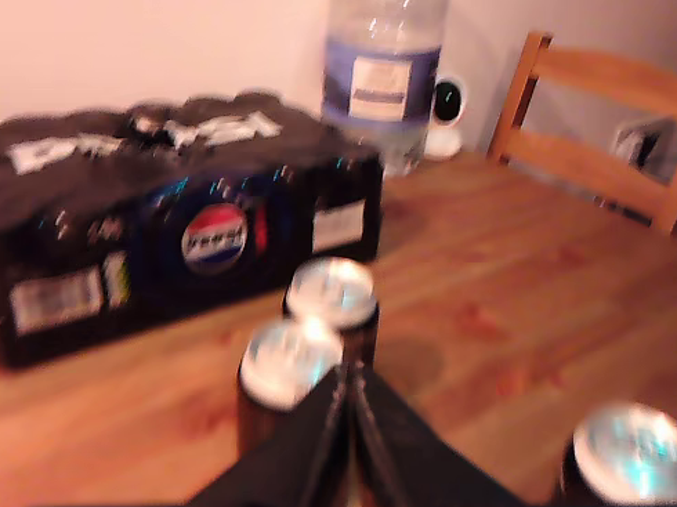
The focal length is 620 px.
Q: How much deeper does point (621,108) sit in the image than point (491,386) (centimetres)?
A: 91.9
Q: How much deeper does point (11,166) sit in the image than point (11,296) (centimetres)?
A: 7.2
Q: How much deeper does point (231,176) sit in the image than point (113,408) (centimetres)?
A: 8.1
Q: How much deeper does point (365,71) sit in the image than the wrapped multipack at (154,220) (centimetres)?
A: 28.3
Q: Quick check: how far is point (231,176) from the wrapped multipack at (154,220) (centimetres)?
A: 7.9
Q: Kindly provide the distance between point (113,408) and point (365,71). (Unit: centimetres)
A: 50.7
